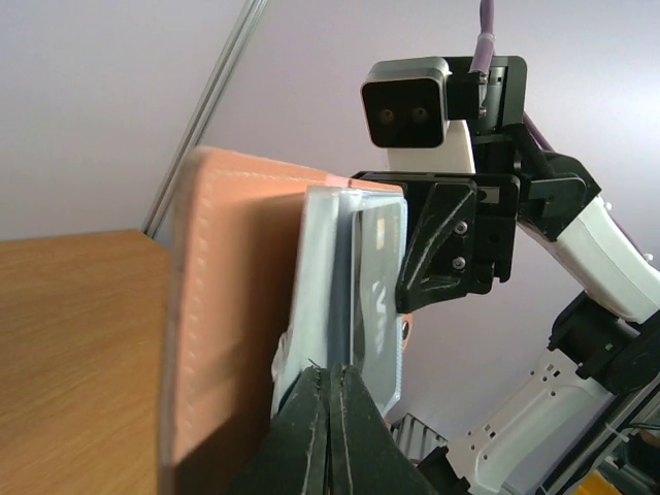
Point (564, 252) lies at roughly 35.3 cm from the camera.
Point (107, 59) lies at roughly 64.2 cm from the camera.
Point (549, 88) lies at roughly 67.7 cm from the camera.
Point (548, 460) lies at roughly 75.8 cm from the camera.
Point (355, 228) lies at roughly 12.5 cm from the camera.
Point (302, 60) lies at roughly 82.0 cm from the camera.
